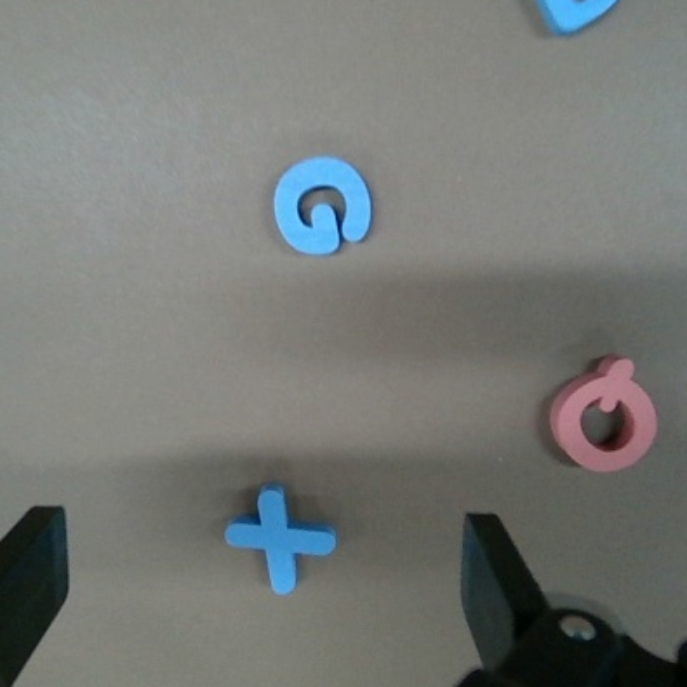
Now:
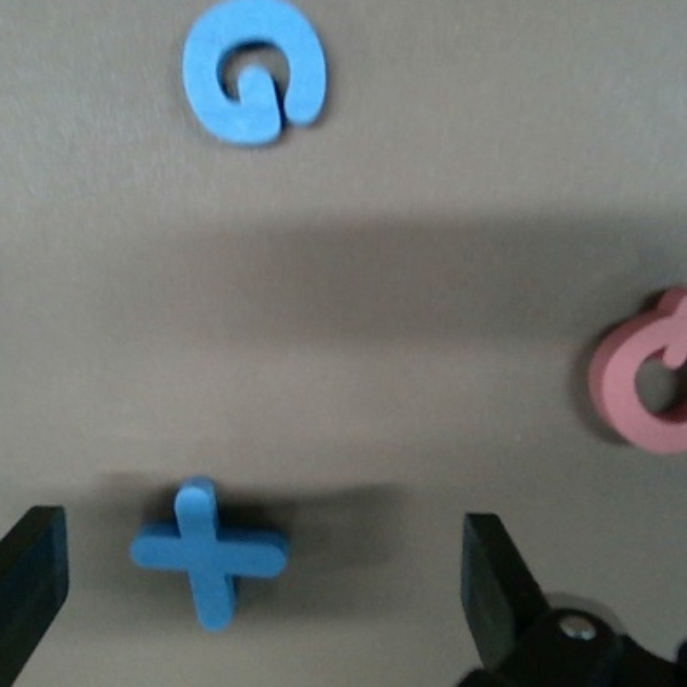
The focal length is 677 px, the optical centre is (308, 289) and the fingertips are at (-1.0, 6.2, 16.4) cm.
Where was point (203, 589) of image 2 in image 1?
[276, 563]
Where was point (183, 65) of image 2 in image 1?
[274, 201]
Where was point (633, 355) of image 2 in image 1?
[579, 403]
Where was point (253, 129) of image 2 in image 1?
[320, 244]
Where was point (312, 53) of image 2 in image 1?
[361, 195]
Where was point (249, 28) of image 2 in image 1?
[320, 179]
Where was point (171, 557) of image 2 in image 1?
[253, 538]
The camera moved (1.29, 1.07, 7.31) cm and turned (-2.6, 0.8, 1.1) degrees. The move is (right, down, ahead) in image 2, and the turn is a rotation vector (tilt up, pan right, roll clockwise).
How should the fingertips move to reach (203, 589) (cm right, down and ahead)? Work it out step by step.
Match in image 1: (276, 563)
Lens distortion: small
With the camera's turn undone = (276, 563) rotated by (2.6, -0.8, -1.1) degrees = (272, 529)
Parallax in x = 272 - 203 = 69 px
Pixels from centre = 272 - 308 = -36 px
Depth = (focal length * move right - pixels from centre * move ahead) / parallax = (677 * 1.29 - (-36) * 7.31) / 69 = (873.33 - (-263.16)) / 69 = 1136.49 / 69 = 16.5 cm
Right of the camera = (x - centre x) * depth / focal length = (203 - 308) * 16.5 / 677 = -2.6 cm
Down from the camera = (y - centre y) * depth / focal length = (589 - 289) * 16.5 / 677 = 7.3 cm
From the fingertips = (right, down, depth) - fingertips = (-2.6, 7.3, 16.5) - (-1.0, 6.2, 16.4) = (-1.6, 1.1, 0.1) cm
Between the fingers? maybe
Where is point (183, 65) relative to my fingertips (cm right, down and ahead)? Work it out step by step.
Match in image 1: (274, 201)
Lens distortion: small
With the camera's turn undone = (274, 201) rotated by (2.6, -0.8, -1.1) degrees = (262, 170)
Parallax in y = 170 - 65 = 105 px
Pixels from centre = 170 - 289 = -119 px
Depth = (focal length * move down - pixels from centre * move ahead) / parallax = (677 * 1.07 - (-119) * 7.31) / 105 = (724.39 - (-869.89)) / 105 = 1594.28 / 105 = 15.2 cm
Right of the camera = (x - centre x) * depth / focal length = (183 - 308) * 15.2 / 677 = -2.8 cm
Down from the camera = (y - centre y) * depth / focal length = (65 - 289) * 15.2 / 677 = -5.0 cm
From the fingertips = (right, down, depth) - fingertips = (-2.8, -5.0, 15.2) - (-1.0, 6.2, 16.4) = (-1.8, -11.2, -1.2) cm
Between the fingers? no
